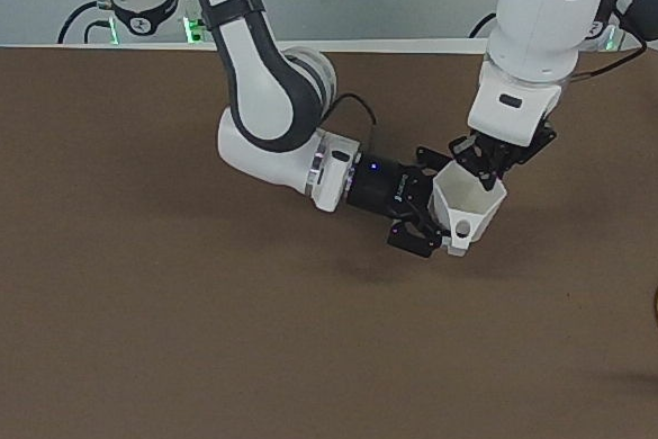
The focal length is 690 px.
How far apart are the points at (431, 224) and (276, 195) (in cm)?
29.4
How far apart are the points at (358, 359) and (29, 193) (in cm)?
56.3
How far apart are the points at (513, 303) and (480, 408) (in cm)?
15.8
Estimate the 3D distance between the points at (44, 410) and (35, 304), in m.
0.151
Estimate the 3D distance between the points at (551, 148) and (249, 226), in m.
0.503
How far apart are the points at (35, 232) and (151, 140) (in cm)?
22.3
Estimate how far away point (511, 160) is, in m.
0.802
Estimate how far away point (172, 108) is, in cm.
115.6
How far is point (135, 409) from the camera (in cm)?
86.5
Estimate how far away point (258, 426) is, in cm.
85.7
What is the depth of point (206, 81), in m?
1.198
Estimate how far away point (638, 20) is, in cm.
64.5
